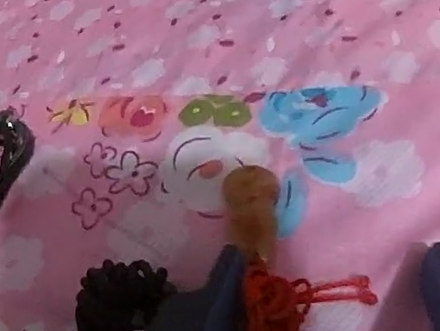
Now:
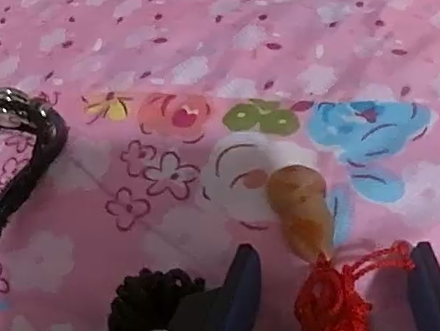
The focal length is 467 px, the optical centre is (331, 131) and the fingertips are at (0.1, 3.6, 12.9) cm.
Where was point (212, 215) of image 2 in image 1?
[170, 208]
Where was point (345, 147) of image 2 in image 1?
[296, 132]
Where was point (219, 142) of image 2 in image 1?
[175, 137]
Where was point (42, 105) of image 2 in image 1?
[9, 117]
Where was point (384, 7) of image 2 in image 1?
out of view
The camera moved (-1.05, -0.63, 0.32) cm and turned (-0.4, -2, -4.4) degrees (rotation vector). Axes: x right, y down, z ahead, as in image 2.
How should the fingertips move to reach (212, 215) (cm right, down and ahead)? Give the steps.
Same point in image 1: (170, 208)
Lens distortion: too large to triangulate
Depth ≈ 13.8 cm
Right of the camera ≈ -3.7 cm
Down from the camera ≈ 2.6 cm
Offset = (right, down, depth) - fingertips = (-3.7, 2.6, 13.8) - (0.1, 3.6, 12.9) = (-3.8, -1.0, 0.9) cm
Would the fingertips close on that exact spot? maybe
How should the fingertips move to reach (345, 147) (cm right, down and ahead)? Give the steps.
Same point in image 1: (296, 132)
Lens distortion: small
Corrected for the turn = (296, 132) rotated by (0.4, 2, 4.4) degrees = (312, 127)
Shift in x = 312 - 345 = -33 px
Pixels from centre = 312 - 331 = -19 px
Depth = (focal length * move right - pixels from centre * move ahead) / shift = (467 * (-1.05) - (-19) * 0.32) / (-33) = (-490.35 - (-6.08)) / (-33) = -484.27 / (-33) = 14.7 cm
Right of the camera = (x - centre x) * depth / focal length = (345 - 331) * 14.7 / 467 = 0.4 cm
Down from the camera = (y - centre y) * depth / focal length = (147 - 131) * 14.7 / 467 = 0.5 cm
Offset = (right, down, depth) - fingertips = (0.4, 0.5, 14.7) - (0.1, 3.6, 12.9) = (0.3, -3.1, 1.8) cm
Would the fingertips close on that exact spot? no
